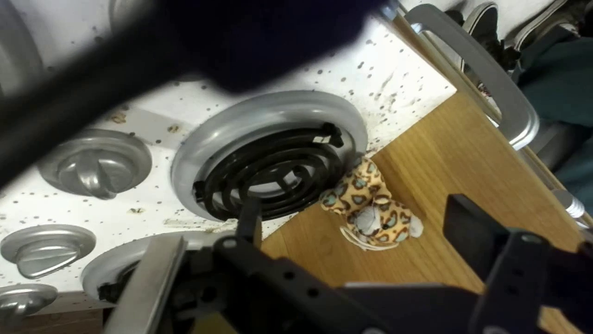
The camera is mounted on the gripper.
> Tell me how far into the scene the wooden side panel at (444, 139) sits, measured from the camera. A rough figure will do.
I'd say 22 centimeters.
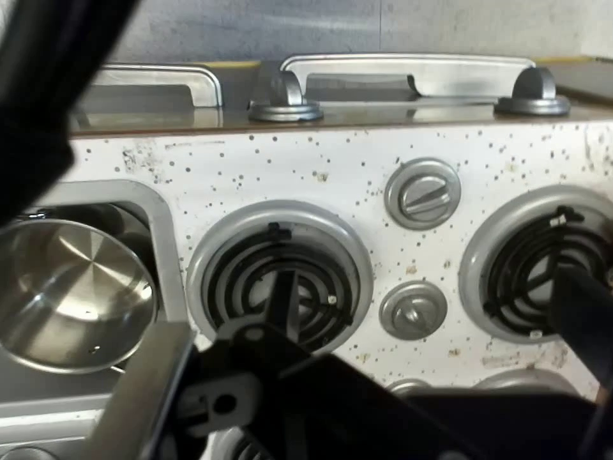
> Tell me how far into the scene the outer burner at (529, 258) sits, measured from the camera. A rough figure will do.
I'd say 32 centimeters.
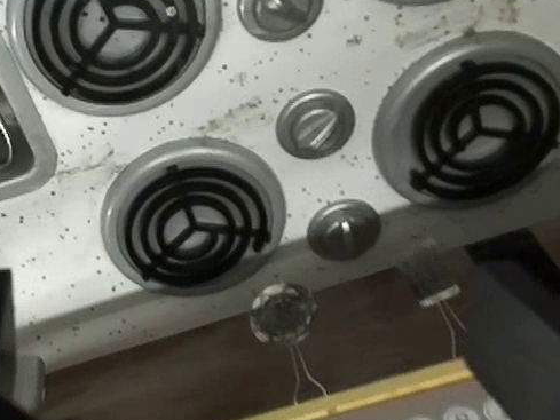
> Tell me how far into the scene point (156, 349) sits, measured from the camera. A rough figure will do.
I'd say 65 centimeters.
